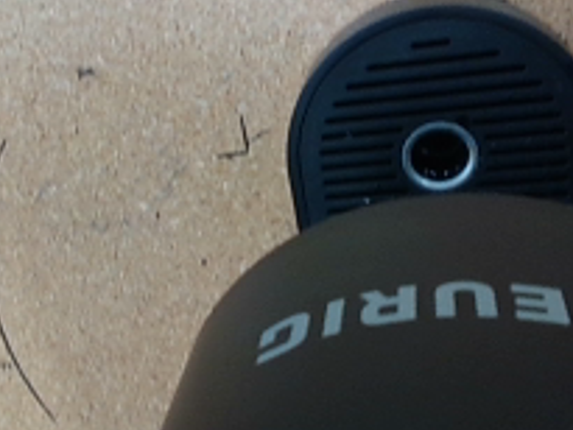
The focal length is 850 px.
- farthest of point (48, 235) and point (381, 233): Point (48, 235).
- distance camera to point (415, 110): 0.33 metres.
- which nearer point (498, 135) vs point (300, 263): Point (300, 263).
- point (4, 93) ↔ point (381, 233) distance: 0.28 metres.
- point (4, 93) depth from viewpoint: 0.38 metres.
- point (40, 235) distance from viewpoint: 0.41 metres.
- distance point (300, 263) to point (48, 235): 0.28 metres.
